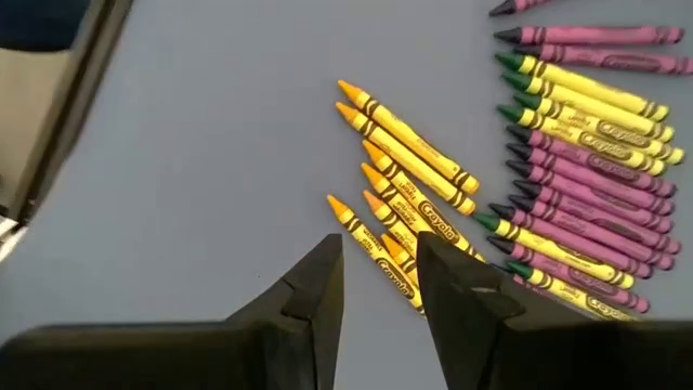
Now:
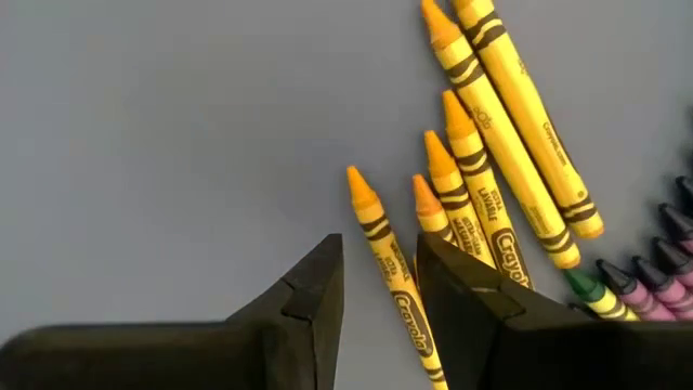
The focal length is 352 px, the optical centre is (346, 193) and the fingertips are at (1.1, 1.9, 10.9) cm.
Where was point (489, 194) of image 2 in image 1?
[406, 185]
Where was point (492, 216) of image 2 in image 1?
[412, 196]
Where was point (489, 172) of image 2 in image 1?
[401, 173]
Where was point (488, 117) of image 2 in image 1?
[388, 146]
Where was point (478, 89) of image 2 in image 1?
[377, 134]
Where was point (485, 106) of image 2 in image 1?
[384, 141]
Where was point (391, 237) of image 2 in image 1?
[362, 227]
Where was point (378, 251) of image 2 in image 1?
[357, 237]
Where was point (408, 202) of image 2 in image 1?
[366, 205]
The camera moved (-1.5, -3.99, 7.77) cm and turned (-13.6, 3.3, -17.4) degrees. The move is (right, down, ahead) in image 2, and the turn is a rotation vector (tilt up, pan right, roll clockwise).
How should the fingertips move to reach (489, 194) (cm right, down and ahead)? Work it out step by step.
In image 1: (406, 185)
Lens distortion: small
With the camera's turn undone = (406, 185) rotated by (13.6, -3.3, 17.4) degrees = (399, 117)
Parallax in x = 399 − 489 = -90 px
Pixels from centre = 399 − 346 = 53 px
Depth = (focal length × move right − pixels from centre × move ahead) / parallax = (352 × (-1.5) − 53 × 7.77) / (-90) = (-528 − 411.81) / (-90) = -939.81 / (-90) = 10.4 cm
Right of the camera = (x − centre x) × depth / focal length = (489 − 346) × 10.4 / 352 = 4.2 cm
Down from the camera = (y − centre y) × depth / focal length = (194 − 193) × 10.4 / 352 = 0.0 cm
Offset = (right, down, depth) − fingertips = (4.2, 0.0, 10.4) − (1.1, 1.9, 10.9) = (3.1, -1.9, -0.5) cm
Would closing now pinch that exact spot? no
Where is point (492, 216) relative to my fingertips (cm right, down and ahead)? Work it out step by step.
In image 1: (412, 196)
Lens distortion: small
With the camera's turn undone = (412, 196) rotated by (13.6, -3.3, 17.4) degrees = (401, 130)
Parallax in x = 401 − 492 = -91 px
Pixels from centre = 401 − 346 = 55 px
Depth = (focal length × move right − pixels from centre × move ahead) / parallax = (352 × (-1.5) − 55 × 7.77) / (-91) = (-528 − 427.35) / (-91) = -955.35 / (-91) = 10.5 cm
Right of the camera = (x − centre x) × depth / focal length = (492 − 346) × 10.5 / 352 = 4.4 cm
Down from the camera = (y − centre y) × depth / focal length = (216 − 193) × 10.5 / 352 = 0.7 cm
Offset = (right, down, depth) − fingertips = (4.4, 0.7, 10.5) − (1.1, 1.9, 10.9) = (3.3, -1.2, -0.4) cm
Would closing now pinch that exact spot? maybe
